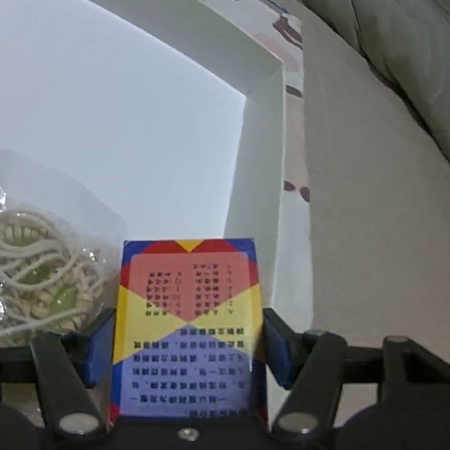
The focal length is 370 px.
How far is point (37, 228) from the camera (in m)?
0.150
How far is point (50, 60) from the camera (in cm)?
21.8
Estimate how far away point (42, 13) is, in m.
0.230
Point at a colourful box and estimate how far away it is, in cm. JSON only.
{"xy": [188, 336], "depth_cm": 12.3}
